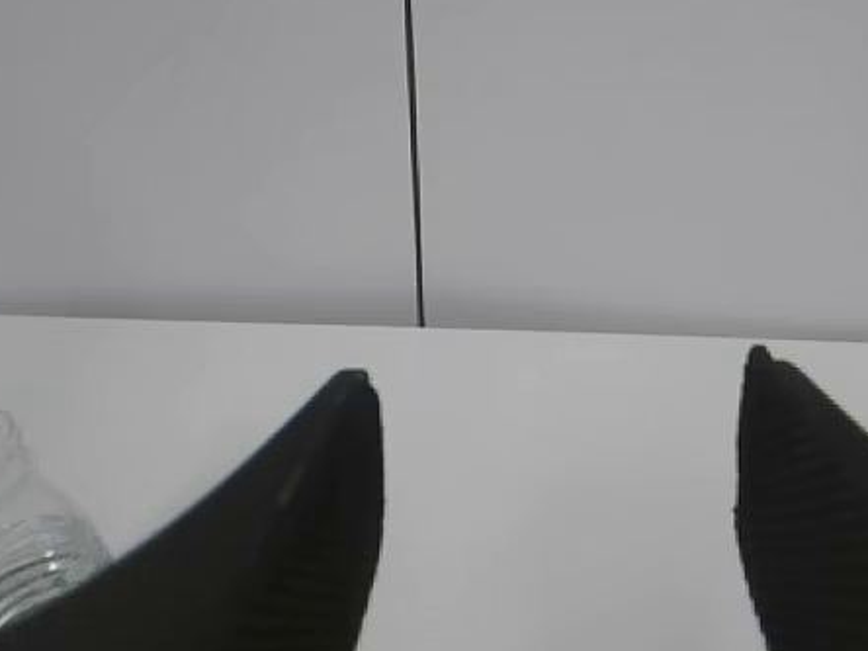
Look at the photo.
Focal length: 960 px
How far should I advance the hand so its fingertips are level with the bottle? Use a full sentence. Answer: Measured along the approach axis, the fingertips are short of the bottle by 19.6 cm.
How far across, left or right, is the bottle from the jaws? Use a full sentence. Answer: Relative to the jaws, the side-to-side position of the bottle is 20.7 cm left.
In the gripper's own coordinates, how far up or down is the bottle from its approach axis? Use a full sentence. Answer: To line the gripper up with the bottle in its own frame, it must move 19.9 cm down.
